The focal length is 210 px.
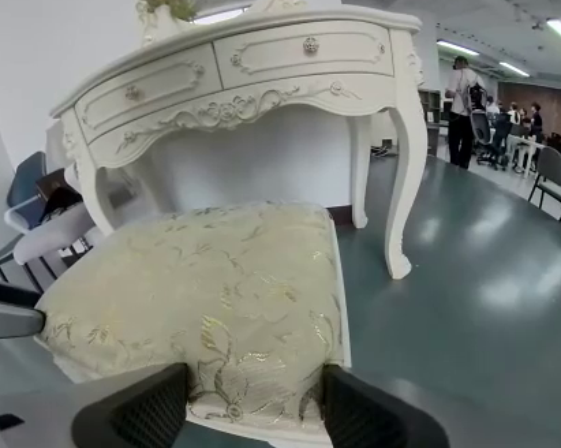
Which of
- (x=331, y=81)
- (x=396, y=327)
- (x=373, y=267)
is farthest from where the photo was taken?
(x=373, y=267)

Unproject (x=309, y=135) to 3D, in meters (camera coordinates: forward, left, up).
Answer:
(0.879, -0.124, 0.376)

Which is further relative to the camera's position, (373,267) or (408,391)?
(373,267)

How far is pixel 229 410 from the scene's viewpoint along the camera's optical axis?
67 mm

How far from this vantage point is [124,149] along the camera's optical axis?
435mm

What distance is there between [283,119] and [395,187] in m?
0.52

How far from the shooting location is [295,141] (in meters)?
0.89

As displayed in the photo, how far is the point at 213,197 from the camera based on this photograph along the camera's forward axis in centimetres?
97.0

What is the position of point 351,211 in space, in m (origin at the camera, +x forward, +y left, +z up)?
(1.027, -0.352, 0.070)

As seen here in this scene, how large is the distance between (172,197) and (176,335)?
1004mm

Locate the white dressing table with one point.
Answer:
(254, 66)

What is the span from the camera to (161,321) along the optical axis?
0.09m

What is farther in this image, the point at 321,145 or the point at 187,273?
the point at 321,145

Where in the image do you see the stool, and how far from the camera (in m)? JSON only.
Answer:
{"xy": [213, 283], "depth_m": 0.112}

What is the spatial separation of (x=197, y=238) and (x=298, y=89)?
1.420 feet

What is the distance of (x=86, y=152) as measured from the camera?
435mm

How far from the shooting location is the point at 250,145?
2.889 feet

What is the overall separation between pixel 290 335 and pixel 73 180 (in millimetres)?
753

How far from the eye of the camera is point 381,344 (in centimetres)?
47.4
